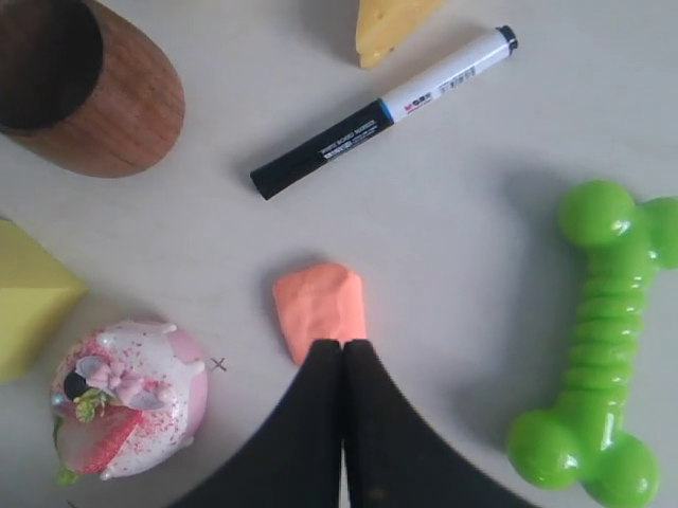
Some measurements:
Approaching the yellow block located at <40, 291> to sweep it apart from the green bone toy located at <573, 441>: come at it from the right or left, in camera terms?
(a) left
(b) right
b

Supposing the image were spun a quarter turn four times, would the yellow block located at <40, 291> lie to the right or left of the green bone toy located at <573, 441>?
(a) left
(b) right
a

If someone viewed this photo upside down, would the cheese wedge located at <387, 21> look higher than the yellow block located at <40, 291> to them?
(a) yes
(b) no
b

